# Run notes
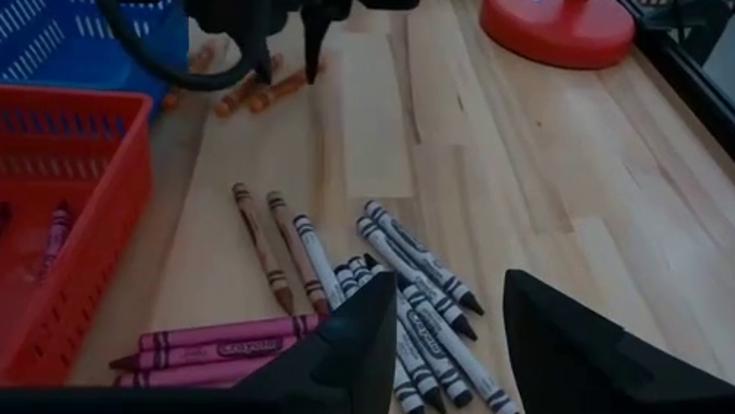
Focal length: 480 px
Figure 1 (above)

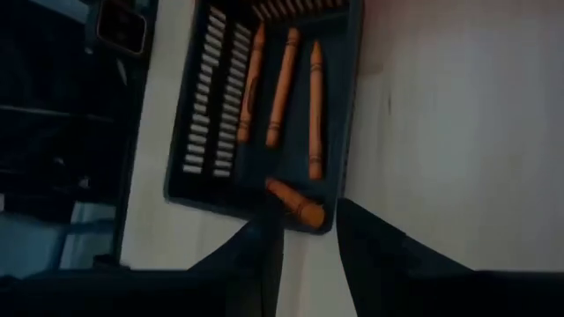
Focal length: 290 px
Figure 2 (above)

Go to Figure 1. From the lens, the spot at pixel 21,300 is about 0.23 m away.
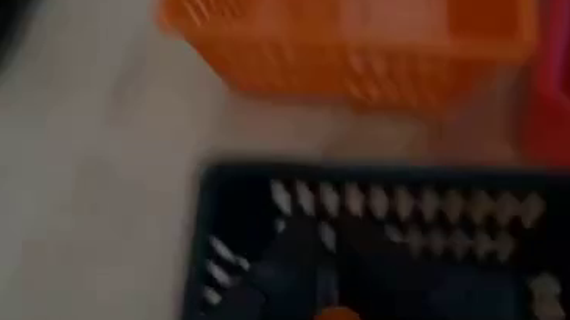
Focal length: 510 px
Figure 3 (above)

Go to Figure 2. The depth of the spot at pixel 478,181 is 0.14 m.
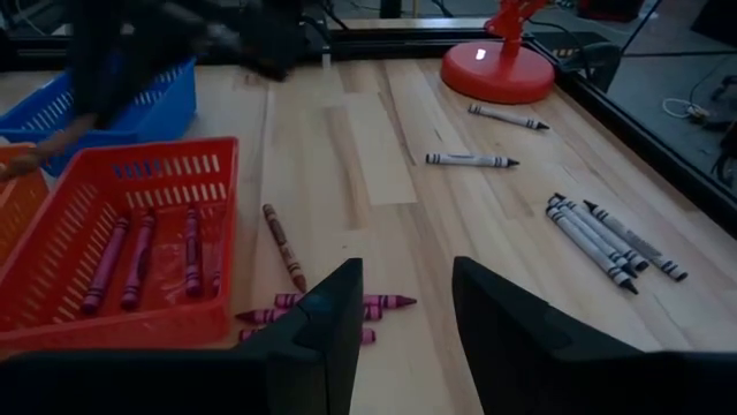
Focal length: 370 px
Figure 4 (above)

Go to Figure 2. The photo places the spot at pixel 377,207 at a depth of 0.16 m.
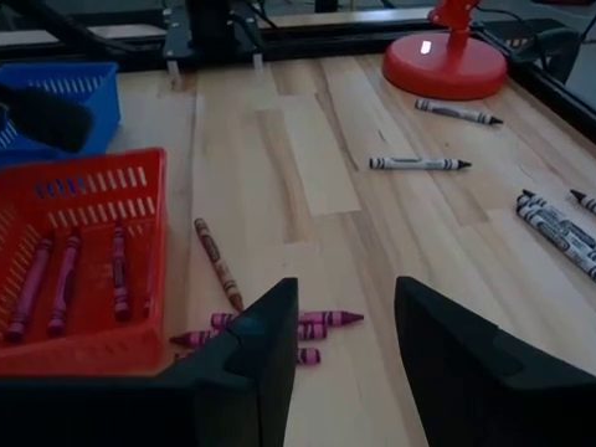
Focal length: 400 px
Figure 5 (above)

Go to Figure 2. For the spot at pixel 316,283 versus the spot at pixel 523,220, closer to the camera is the spot at pixel 523,220.
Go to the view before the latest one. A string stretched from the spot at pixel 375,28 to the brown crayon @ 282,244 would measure 0.43 m.
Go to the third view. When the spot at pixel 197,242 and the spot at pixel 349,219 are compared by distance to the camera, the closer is the spot at pixel 349,219.
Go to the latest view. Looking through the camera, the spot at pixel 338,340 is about 0.24 m away.
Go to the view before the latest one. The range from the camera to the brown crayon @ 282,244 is 0.28 m.
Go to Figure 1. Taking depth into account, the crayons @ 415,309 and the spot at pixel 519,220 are 0.10 m apart.
